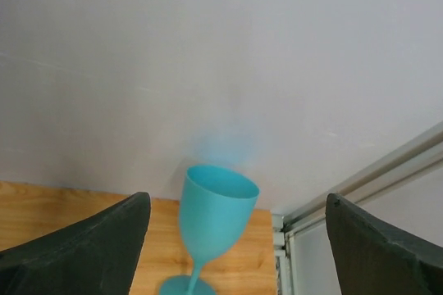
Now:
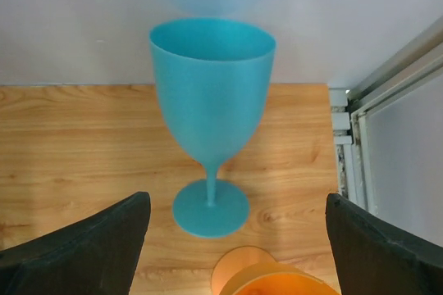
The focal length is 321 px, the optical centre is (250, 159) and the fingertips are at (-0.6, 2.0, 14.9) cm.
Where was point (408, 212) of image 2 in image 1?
out of view
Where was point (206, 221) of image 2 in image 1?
out of view
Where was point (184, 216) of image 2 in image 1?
out of view
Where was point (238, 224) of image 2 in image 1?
out of view
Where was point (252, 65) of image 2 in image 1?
[242, 202]
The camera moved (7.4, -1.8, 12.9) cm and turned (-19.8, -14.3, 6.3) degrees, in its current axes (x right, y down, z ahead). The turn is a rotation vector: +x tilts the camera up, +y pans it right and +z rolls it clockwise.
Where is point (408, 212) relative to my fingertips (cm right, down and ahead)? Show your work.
In image 1: out of view, so can't triangulate
Depth by eye ~ 34.0 cm
Right of the camera ~ 17.0 cm
Down from the camera ~ 5.7 cm
From the fingertips = (right, down, depth) - fingertips = (17.0, 5.7, 34.0) - (-0.6, 2.0, 14.9) = (17.6, 3.7, 19.1) cm
Between the fingers? no
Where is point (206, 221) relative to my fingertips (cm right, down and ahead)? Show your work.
In image 1: out of view, so can't triangulate
Depth by eye ~ 28.4 cm
Right of the camera = (x - centre x) * depth / focal length = (206 - 250) * 28.4 / 321 = -3.9 cm
Down from the camera = (y - centre y) * depth / focal length = (221 - 159) * 28.4 / 321 = 5.5 cm
From the fingertips = (right, down, depth) - fingertips = (-3.9, 5.5, 28.4) - (-0.6, 2.0, 14.9) = (-3.3, 3.5, 13.5) cm
Between the fingers? no
